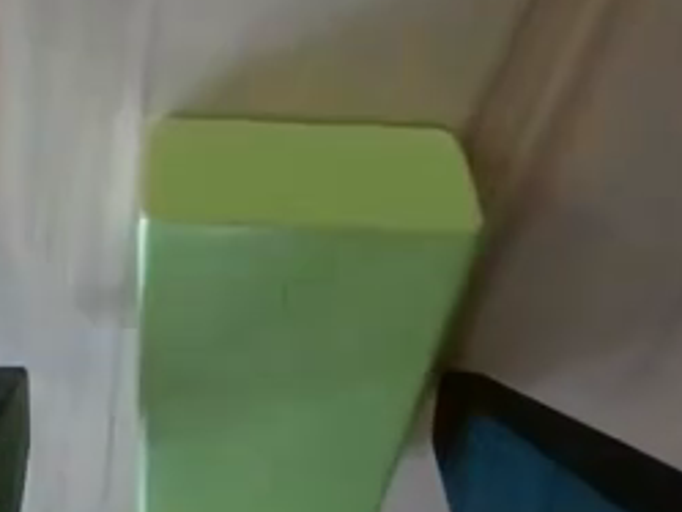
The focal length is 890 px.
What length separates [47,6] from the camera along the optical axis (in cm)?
6.7

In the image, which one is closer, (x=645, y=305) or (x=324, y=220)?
(x=324, y=220)

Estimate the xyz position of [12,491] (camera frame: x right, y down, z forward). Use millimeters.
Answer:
(-36, 26, 91)

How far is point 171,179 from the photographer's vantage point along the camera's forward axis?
75mm

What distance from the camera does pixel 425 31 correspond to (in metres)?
0.074

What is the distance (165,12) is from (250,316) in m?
0.028

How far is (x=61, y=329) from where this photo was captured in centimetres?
9.3

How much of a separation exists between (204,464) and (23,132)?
43 mm

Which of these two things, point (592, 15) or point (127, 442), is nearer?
point (592, 15)

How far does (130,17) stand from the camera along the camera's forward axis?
6.9cm

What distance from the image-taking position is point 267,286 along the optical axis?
79mm

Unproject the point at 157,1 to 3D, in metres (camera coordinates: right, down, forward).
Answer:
(-0.014, -0.020, 0.068)

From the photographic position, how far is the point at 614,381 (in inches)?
4.29

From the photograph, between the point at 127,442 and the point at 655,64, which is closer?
the point at 655,64

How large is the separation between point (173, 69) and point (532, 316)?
49 millimetres

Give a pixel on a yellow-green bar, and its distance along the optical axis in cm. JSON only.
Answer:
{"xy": [297, 338], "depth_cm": 8.4}

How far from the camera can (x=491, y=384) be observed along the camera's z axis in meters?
0.104

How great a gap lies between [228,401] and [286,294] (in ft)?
0.054
